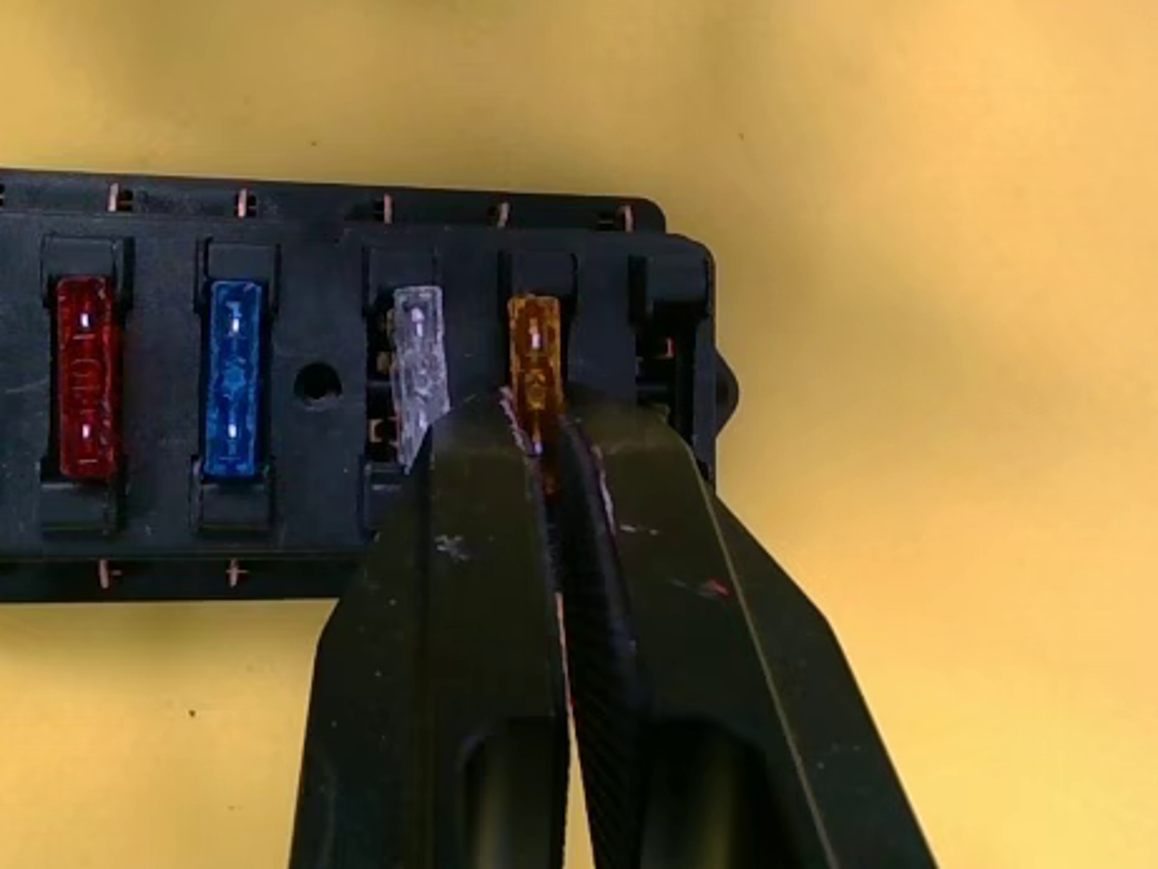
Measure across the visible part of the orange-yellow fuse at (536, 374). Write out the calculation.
Real span ≈ 1.6 cm
Opposite edges: (532, 294), (540, 445)
Apparent span = √((540 − 532)² + (445 − 294)²) = 151 px
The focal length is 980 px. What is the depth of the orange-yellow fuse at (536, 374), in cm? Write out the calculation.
Distance from the camera = focal length × real span / apparent span = 980 × 1.6 / 151 = 10.4 cm
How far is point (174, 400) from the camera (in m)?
0.101
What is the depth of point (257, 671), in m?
0.124
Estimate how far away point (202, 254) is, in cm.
10.3
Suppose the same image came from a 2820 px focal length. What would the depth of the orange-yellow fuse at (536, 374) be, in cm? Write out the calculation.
Distance from the camera = focal length × real span / apparent span = 2820 × 1.6 / 151 = 29.9 cm
